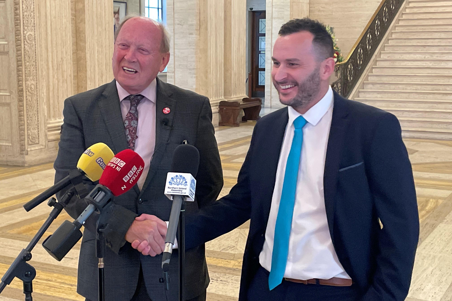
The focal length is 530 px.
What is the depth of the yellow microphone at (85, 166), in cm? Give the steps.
Edge pixels: (26, 211), (103, 143)
True size parallel to the image plane ≈ 32.9 cm
Apparent size = √((103 − 26)² + (211 − 143)²) = 103 px
Distance = focal length × true size ÷ apparent size = 530 × 32.9 ÷ 103 = 169.3 cm
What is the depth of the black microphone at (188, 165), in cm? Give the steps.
Edge pixels: (185, 144), (168, 270)
True size parallel to the image plane ≈ 36.2 cm
Apparent size = √((185 − 168)² + (270 − 144)²) = 127 px
Distance = focal length × true size ÷ apparent size = 530 × 36.2 ÷ 127 = 151.1 cm
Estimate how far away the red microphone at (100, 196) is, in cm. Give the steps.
Edge pixels: (138, 154), (51, 256)
True size parallel to the image plane ≈ 36.4 cm
Apparent size = √((138 − 51)² + (256 − 154)²) = 134 px
Distance = focal length × true size ÷ apparent size = 530 × 36.4 ÷ 134 = 144.0 cm
